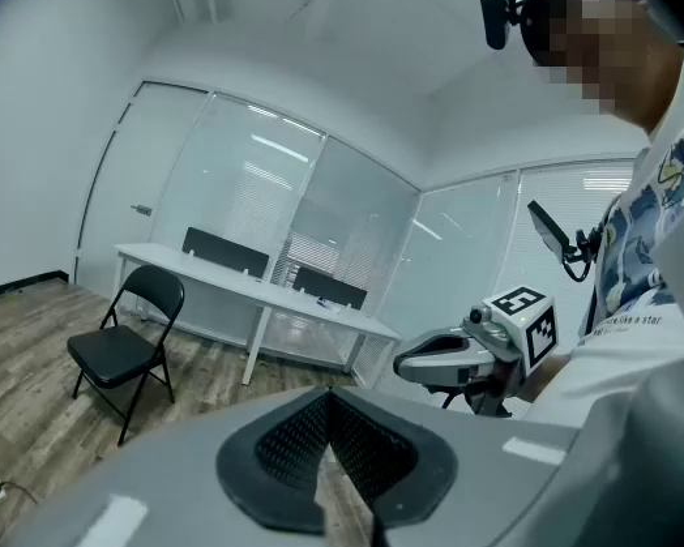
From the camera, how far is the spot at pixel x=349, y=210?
200.3 cm.
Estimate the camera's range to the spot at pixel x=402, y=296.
195.9 cm.
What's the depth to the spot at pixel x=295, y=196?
180.0 cm.
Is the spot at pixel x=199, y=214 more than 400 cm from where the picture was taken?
No.
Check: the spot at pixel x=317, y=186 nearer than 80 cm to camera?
No.
